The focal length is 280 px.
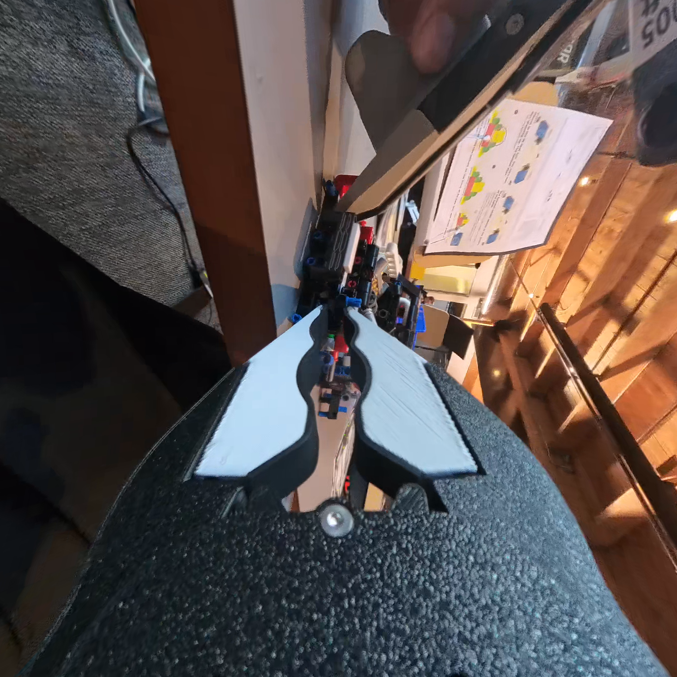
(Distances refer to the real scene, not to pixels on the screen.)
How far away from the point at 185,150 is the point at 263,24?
0.147 feet

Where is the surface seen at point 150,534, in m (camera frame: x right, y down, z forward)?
(-0.035, 0.036, 0.053)

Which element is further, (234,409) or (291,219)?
(291,219)

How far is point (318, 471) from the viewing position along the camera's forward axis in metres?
0.301

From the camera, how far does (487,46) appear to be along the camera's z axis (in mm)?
104

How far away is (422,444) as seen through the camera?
0.230 feet

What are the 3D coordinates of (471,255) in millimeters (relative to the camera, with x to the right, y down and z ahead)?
(328, -204, 701)

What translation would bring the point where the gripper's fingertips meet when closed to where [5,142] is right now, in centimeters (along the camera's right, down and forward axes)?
(-58.6, -33.1, 34.7)

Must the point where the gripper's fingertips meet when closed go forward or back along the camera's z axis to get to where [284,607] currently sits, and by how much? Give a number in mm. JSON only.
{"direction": "back", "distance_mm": 111}

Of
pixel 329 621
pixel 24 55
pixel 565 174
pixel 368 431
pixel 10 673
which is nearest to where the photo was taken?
pixel 329 621

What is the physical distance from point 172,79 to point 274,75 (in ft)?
0.109

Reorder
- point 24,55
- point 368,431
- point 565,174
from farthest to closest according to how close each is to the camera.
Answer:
point 565,174 > point 24,55 > point 368,431

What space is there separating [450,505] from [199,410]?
66mm

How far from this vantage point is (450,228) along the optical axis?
2.079 ft

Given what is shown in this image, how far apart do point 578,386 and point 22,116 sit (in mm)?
4945

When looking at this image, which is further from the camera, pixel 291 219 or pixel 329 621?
pixel 291 219

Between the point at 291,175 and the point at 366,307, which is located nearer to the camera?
the point at 291,175

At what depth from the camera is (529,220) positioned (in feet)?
2.304

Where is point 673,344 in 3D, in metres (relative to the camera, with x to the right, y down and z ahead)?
(3.523, 0.061, 2.986)

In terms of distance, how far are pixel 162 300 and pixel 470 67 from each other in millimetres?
977

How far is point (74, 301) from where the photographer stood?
0.437 feet

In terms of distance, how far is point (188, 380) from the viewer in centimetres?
20.3

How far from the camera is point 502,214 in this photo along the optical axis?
0.650 m

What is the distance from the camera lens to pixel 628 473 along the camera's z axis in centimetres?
268.2

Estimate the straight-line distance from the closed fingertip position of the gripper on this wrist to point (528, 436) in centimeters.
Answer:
568.5

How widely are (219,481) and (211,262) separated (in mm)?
93

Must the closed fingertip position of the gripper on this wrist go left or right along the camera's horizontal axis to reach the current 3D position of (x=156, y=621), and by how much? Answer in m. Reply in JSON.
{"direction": "left", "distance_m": 0.025}
